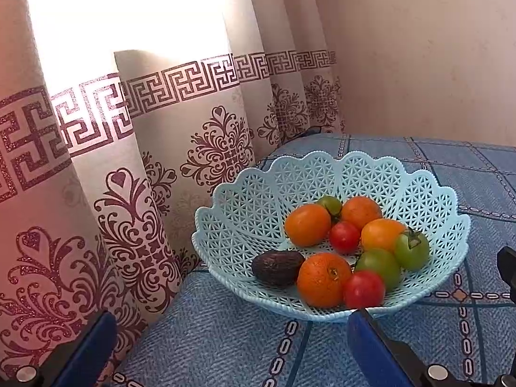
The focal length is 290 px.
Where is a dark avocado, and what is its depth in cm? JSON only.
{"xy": [275, 268], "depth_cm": 20.5}
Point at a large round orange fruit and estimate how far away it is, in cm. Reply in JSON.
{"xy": [323, 275], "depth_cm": 17.9}
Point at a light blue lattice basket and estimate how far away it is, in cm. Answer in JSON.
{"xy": [241, 225], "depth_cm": 26.7}
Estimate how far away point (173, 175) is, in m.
0.398
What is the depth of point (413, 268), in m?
0.175
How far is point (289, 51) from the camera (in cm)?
52.4
